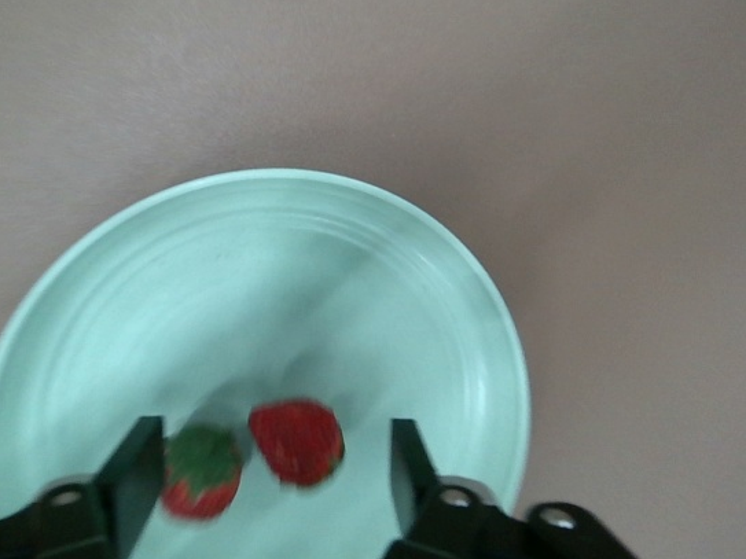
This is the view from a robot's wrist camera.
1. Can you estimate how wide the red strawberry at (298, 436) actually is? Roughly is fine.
3 centimeters.
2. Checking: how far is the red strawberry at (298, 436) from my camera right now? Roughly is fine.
18 centimeters.
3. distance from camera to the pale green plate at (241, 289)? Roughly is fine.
20 centimeters.
